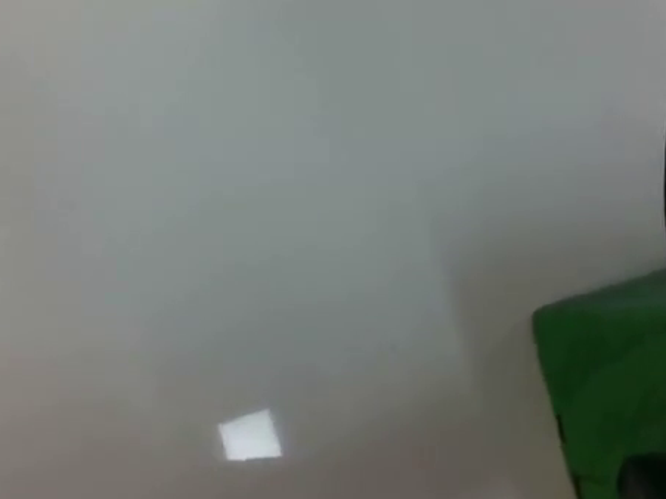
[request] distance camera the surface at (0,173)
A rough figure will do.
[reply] The surface at (0,173) sits about 0.13 m away.
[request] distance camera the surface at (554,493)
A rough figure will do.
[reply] The surface at (554,493) sits about 0.15 m away.
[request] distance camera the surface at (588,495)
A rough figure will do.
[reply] The surface at (588,495) sits about 0.15 m away.
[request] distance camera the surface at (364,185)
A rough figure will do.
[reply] The surface at (364,185) sits about 0.15 m away.
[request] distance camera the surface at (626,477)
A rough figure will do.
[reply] The surface at (626,477) sits about 0.11 m away.
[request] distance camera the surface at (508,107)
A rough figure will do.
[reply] The surface at (508,107) sits about 0.16 m away.
